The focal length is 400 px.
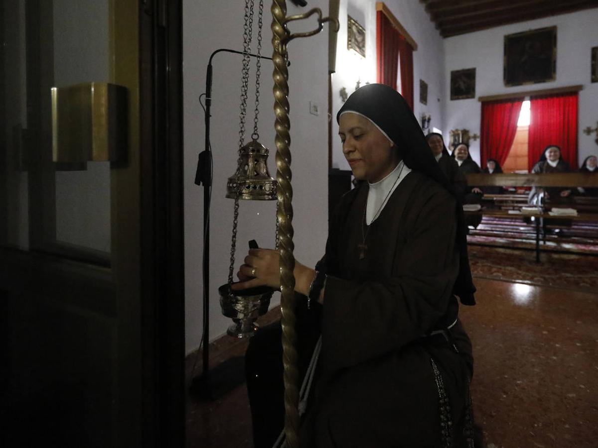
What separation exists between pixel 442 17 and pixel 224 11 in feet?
29.6

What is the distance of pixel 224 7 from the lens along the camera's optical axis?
2.32 m

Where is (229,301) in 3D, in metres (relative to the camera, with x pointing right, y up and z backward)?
(-0.18, -0.20, -1.05)

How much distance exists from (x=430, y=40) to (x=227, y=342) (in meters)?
9.58

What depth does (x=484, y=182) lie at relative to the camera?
5.46 m

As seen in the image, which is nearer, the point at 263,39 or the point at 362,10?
the point at 263,39

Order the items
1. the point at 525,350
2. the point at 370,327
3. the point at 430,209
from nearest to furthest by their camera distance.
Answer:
the point at 370,327, the point at 430,209, the point at 525,350

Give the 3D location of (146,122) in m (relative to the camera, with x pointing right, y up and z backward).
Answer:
(-0.26, 0.17, -0.70)

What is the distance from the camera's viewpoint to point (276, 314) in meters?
2.90

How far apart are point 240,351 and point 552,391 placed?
1.57 meters

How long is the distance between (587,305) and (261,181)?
114 inches

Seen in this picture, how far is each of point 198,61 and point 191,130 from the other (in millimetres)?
374

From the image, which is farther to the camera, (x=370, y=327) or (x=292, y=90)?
(x=292, y=90)

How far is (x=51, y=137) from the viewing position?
38.3 inches

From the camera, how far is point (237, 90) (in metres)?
2.44

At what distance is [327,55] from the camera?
3.38 meters

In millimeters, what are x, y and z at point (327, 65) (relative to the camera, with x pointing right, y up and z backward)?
(242, 1346, -3381)

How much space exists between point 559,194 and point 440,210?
22.0 ft

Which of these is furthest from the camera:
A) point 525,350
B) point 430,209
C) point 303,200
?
point 303,200

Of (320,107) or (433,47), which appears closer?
(320,107)

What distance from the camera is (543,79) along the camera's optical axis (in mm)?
9995

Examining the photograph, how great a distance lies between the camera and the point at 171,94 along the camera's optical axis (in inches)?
28.2

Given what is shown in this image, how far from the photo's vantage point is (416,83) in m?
8.72
